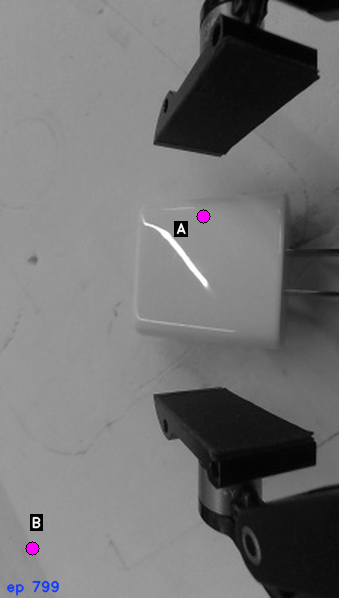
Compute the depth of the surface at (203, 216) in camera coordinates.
10.0 cm
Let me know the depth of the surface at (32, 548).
15.8 cm
